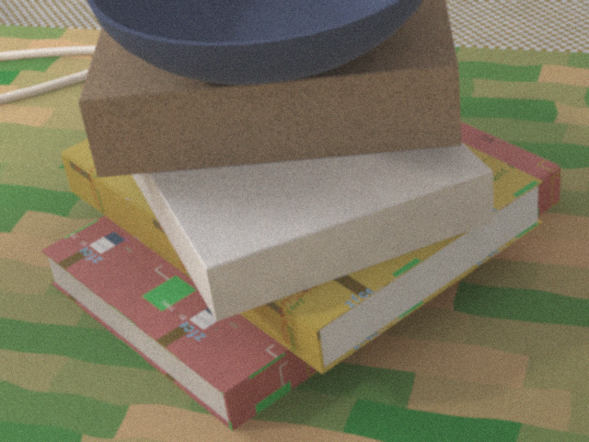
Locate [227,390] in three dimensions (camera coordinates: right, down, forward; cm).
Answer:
(-3.2, 8.2, 57.2)

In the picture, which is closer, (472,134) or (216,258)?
(216,258)

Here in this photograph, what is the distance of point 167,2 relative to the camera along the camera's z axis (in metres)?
0.644

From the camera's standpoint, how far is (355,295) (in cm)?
57.5

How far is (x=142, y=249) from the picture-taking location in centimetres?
67.2

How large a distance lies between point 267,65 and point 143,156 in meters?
0.108

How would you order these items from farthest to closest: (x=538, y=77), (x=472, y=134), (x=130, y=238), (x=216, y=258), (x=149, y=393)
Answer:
1. (x=538, y=77)
2. (x=472, y=134)
3. (x=130, y=238)
4. (x=149, y=393)
5. (x=216, y=258)

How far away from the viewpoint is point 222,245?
56.4 centimetres

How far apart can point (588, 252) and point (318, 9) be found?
20.1 centimetres

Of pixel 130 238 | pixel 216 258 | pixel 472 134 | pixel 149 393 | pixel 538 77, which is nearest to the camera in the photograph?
pixel 216 258

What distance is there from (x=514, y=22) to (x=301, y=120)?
1.881 meters

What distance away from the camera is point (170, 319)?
0.619 m

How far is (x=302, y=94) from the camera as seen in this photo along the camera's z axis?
0.592m

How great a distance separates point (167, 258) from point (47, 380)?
9.2 cm

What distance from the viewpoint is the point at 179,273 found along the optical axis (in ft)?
2.131

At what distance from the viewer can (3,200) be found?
2.541 ft

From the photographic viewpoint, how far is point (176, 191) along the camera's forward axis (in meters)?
0.605

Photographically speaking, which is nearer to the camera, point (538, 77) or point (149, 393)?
point (149, 393)

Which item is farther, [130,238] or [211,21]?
[130,238]

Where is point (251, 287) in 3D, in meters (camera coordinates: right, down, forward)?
(-0.020, 0.032, 0.568)

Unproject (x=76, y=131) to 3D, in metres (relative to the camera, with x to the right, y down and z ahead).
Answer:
(-0.152, -0.063, 0.834)

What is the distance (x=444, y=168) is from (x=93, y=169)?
215mm

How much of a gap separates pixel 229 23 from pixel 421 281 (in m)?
0.171
